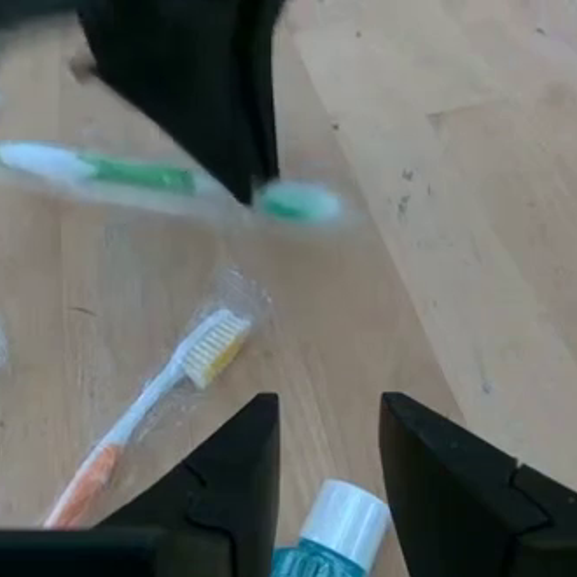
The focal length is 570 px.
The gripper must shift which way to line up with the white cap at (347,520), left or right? Right
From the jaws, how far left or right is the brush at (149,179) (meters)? 0.072 meters left
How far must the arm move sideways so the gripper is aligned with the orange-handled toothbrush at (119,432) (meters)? 0.066 meters left
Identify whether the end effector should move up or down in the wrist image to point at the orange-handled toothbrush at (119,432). Down
